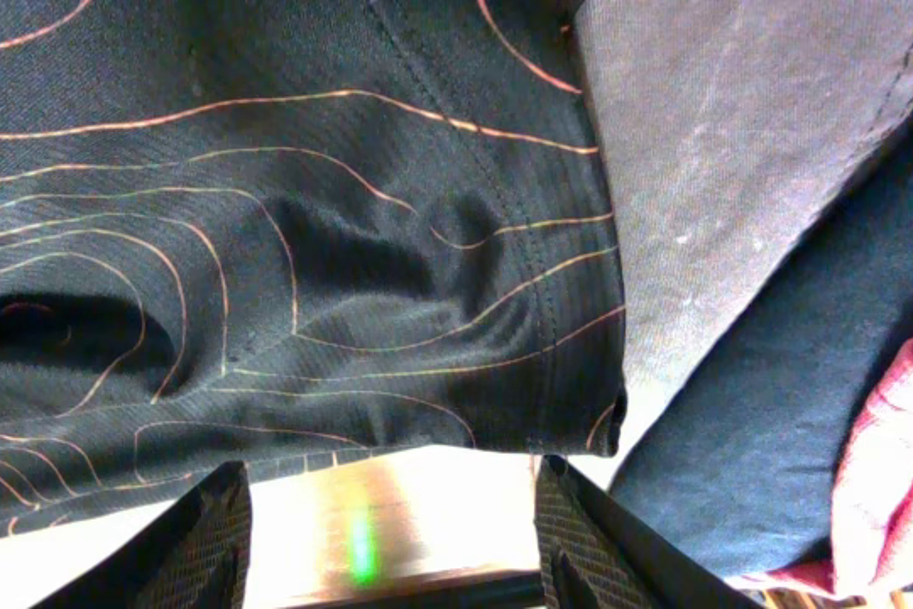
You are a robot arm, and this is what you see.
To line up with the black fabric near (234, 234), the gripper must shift left.
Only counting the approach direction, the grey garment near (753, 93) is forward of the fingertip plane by 3 centimeters.
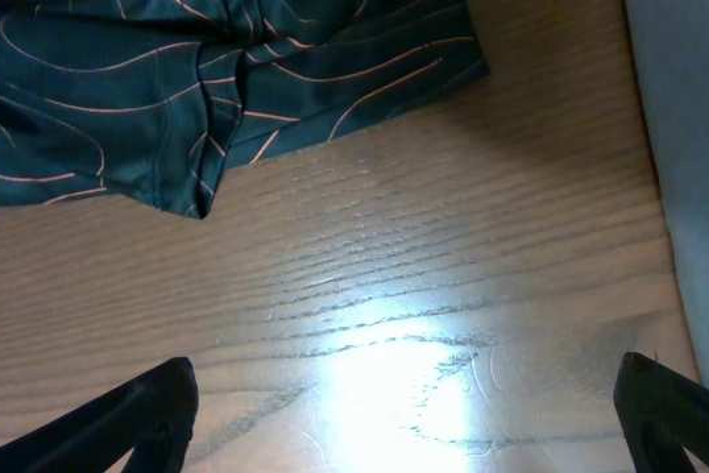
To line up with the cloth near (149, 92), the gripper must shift left.
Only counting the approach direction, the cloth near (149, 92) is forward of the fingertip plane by 12 centimeters.
